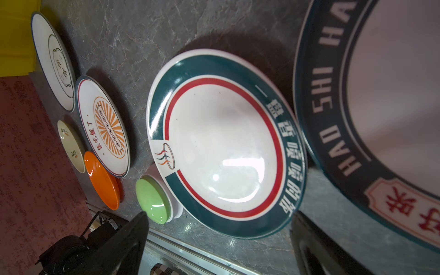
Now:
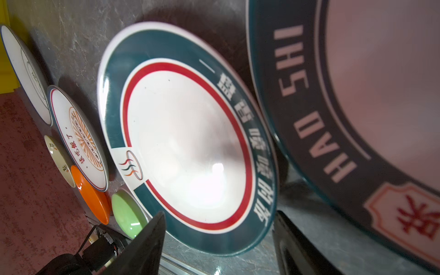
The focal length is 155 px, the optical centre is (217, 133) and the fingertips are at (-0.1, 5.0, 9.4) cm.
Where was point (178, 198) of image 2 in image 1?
[206, 188]
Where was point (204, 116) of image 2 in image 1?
[245, 125]
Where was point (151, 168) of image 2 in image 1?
[183, 160]
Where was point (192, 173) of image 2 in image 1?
[224, 169]
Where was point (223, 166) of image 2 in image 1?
[255, 167]
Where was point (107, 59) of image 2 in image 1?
[166, 70]
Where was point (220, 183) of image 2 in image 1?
[250, 180]
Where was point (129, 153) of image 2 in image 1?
[165, 145]
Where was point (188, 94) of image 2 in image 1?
[234, 106]
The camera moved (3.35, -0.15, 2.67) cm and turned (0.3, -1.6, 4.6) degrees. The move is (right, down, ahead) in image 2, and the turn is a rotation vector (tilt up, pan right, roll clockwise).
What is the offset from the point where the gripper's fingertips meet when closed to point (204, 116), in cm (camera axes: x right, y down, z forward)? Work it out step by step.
Same point in image 1: (245, 125)
Lens distortion: small
With the camera's turn undone = (245, 125) rotated by (-0.3, 1.6, -4.6) degrees = (249, 123)
Parallax in x = 249 − 204 = 45 px
Pixels from centre = 249 − 217 = 32 px
Depth = (focal length × move right − pixels from centre × move ahead) / parallax = (155 × 3.35 − 32 × 2.67) / 45 = (519.25 − 85.44) / 45 = 433.81 / 45 = 9.6 cm
Right of the camera = (x − centre x) × depth / focal length = (204 − 217) × 9.6 / 155 = -0.8 cm
Down from the camera = (y − centre y) × depth / focal length = (116 − 133) × 9.6 / 155 = -1.1 cm
From the fingertips = (right, down, depth) − fingertips = (-0.8, -1.1, 9.6) − (-0.1, 5.0, 9.4) = (-0.7, -6.1, 0.2) cm
Between the fingers? no
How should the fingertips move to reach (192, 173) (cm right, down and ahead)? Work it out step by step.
Same point in image 1: (224, 169)
Lens distortion: small
With the camera's turn undone = (224, 169) rotated by (-0.3, 1.6, -4.6) degrees = (231, 169)
Parallax in x = 231 − 192 = 39 px
Pixels from centre = 231 − 217 = 14 px
Depth = (focal length × move right − pixels from centre × move ahead) / parallax = (155 × 3.35 − 14 × 2.67) / 39 = (519.25 − 37.38) / 39 = 481.87 / 39 = 12.4 cm
Right of the camera ≈ -2.0 cm
Down from the camera ≈ 3.0 cm
From the fingertips = (right, down, depth) − fingertips = (-2.0, 3.0, 12.4) − (-0.1, 5.0, 9.4) = (-1.9, -2.0, 3.0) cm
Between the fingers? no
